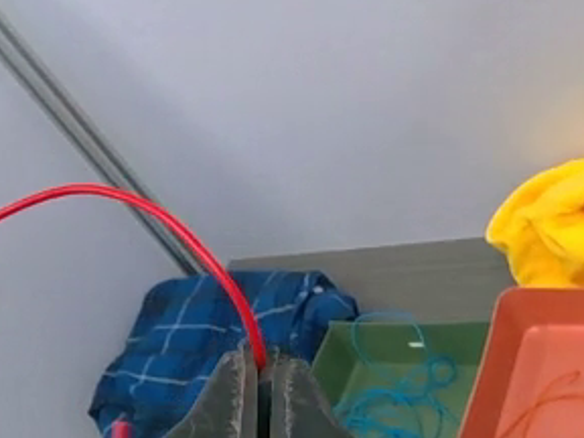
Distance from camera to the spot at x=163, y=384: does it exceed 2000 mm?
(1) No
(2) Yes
1
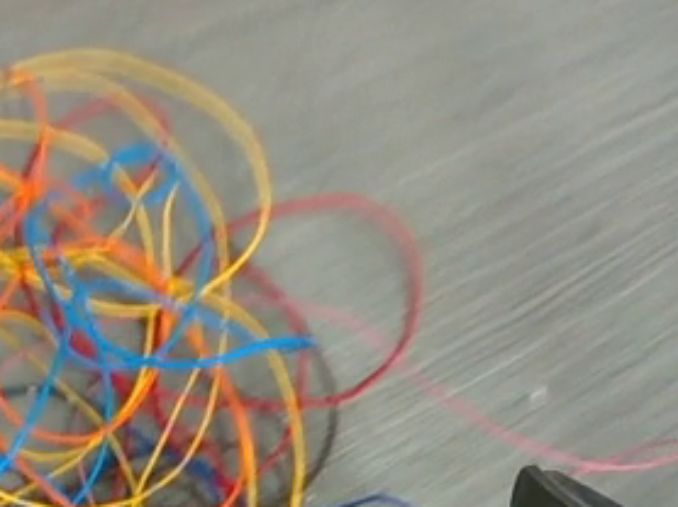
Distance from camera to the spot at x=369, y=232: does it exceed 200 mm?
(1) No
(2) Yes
2
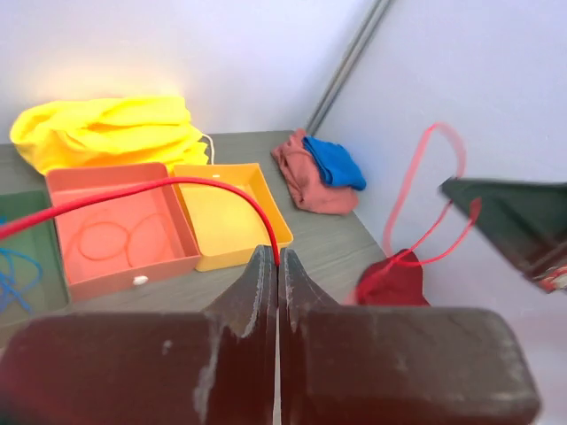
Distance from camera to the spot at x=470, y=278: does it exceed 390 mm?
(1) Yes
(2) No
1
